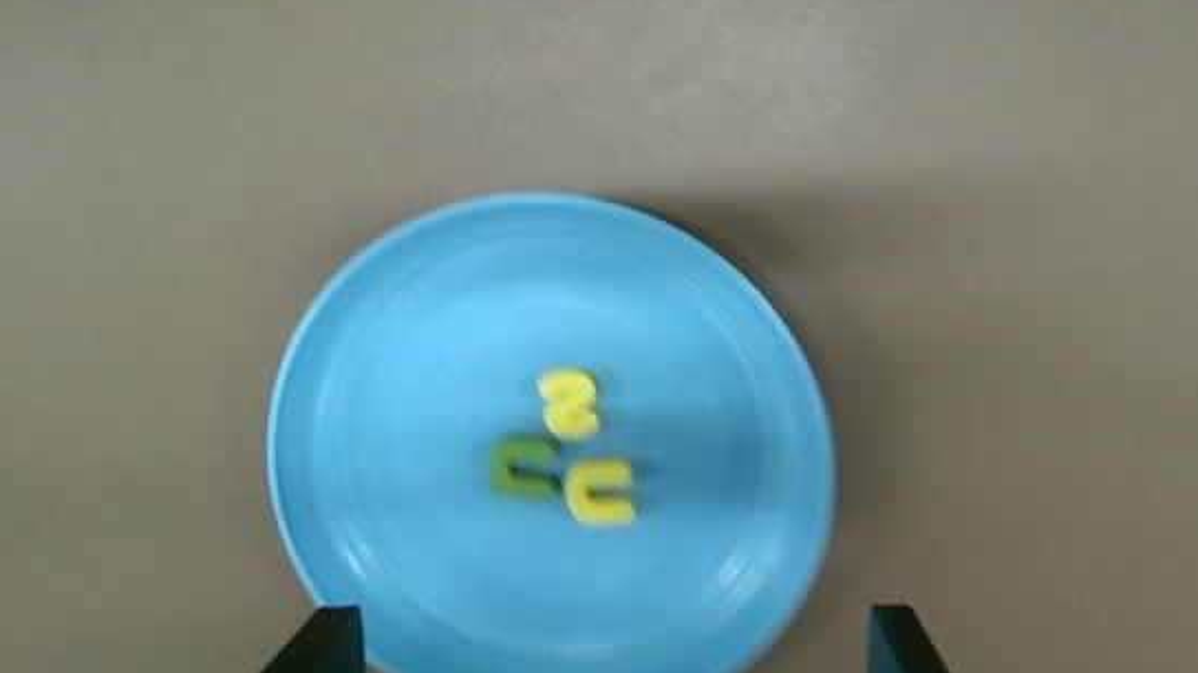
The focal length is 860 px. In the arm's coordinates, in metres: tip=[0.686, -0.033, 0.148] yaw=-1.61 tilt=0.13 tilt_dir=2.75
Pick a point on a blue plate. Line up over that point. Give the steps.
Blue plate: pixel (526, 616)
Where the gripper would land: (662, 389)
Error right in the picture ≈ -0.055 m
Error up in the picture ≈ -0.089 m
Picture right, in the arm's axes = (cos(yaw), sin(yaw)) = (cos(-1.61), sin(-1.61)) = (-0.039, -0.999)
Picture up, in the arm's axes = (-sin(yaw), cos(yaw)) = (0.999, -0.039)
Move = error right × picture right + error up × picture up = -0.055 × (-0.039, -0.999) + (-0.089) × (0.999, -0.039) = (-0.087, 0.058) m
Target = tip + move = (0.686, -0.033) + (-0.087, 0.058) = (0.599, 0.025) m
Distance to move = √((-0.087)² + 0.058²) = 0.105 m
Already lined up (within 0.02 m)? 0.105 ≥ 0.02, so no
